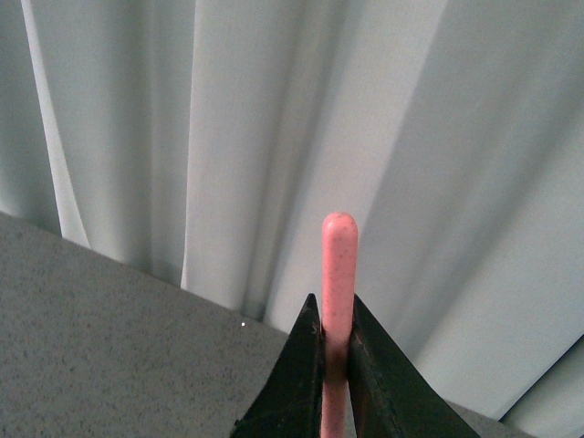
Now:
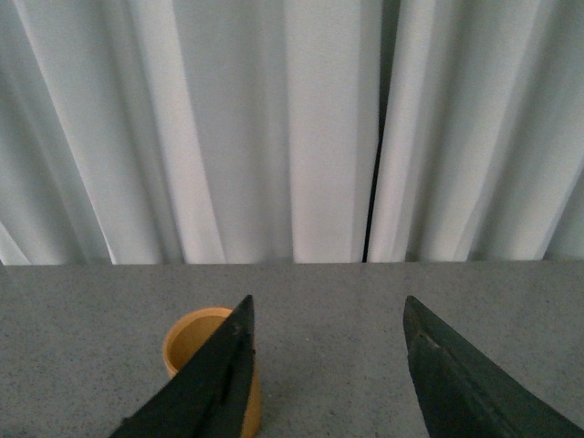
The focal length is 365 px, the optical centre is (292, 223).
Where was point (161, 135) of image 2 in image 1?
[315, 166]
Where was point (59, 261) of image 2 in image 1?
[122, 257]
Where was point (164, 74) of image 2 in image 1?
[368, 88]
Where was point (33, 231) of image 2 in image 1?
[105, 216]
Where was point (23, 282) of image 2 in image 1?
[73, 273]
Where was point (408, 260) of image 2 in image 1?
out of view
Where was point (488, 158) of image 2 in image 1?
out of view
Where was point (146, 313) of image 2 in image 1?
[203, 396]
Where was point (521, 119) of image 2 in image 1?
out of view
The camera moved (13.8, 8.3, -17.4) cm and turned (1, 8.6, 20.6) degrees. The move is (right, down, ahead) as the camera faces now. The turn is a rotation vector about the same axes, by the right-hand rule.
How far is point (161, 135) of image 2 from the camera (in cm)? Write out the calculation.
Match in image 1: (315, 166)
Lens distortion: small
Without the rotation = (315, 166) rotated by (-1, -8.6, -20.6) degrees = (241, 177)
Parallax in x = 241 - 161 = 80 px
Pixels from centre = 241 - 292 = -51 px
Depth = (focal length * move right - pixels from centre * move ahead) / parallax = (365 * 13.8 - (-51) * (-17.4)) / 80 = (5037 - 887.4) / 80 = 4149.6 / 80 = 51.9 cm
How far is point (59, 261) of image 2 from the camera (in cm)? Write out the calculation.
Match in image 1: (122, 257)
Lens distortion: small
Without the rotation = (122, 257) rotated by (-1, -8.6, -20.6) degrees = (77, 339)
Parallax in y = 339 - 261 = 78 px
Pixels from centre = 339 - 223 = 116 px
Depth = (focal length * move down - pixels from centre * move ahead) / parallax = (365 * 8.3 - 116 * (-17.4)) / 78 = (3029.5 - (-2018.4)) / 78 = 5047.9 / 78 = 64.7 cm
